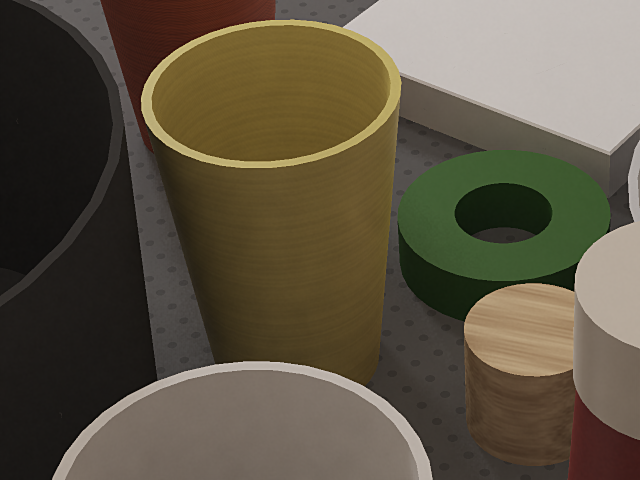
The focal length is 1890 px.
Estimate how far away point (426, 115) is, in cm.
68.7
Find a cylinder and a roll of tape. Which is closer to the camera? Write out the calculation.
Cylinder: at (521, 373), depth ~ 53.4 cm
Roll of tape: at (496, 202), depth ~ 63.6 cm
Depths: 53.4 < 63.6
Answer: cylinder
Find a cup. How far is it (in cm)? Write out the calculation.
Location: (288, 220)
Opposite edges: (164, 189), (390, 208)
Size in the image = sqrt((390 - 164)**2 + (208 - 189)**2) = 227 px
Physical size ~ 6.5 cm
Depth = focal length * physical size / size in the image = 1890 * 6.5 / 227 = 54.1 cm
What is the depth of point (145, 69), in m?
0.66
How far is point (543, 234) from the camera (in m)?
0.61
